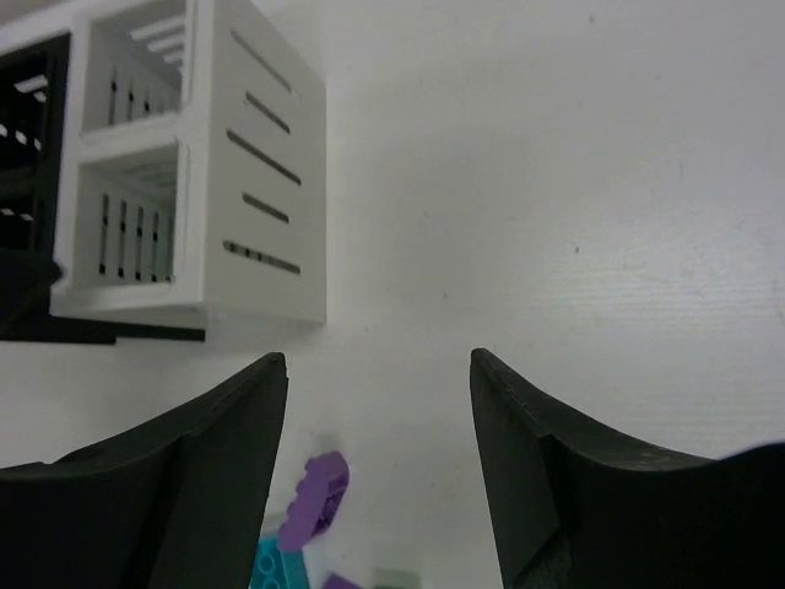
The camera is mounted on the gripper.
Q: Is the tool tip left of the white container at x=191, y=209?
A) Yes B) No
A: B)
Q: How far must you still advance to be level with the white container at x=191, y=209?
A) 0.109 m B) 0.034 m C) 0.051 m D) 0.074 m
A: A)
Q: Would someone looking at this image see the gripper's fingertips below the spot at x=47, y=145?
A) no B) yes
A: B)
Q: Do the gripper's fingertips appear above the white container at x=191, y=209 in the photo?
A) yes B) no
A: B)
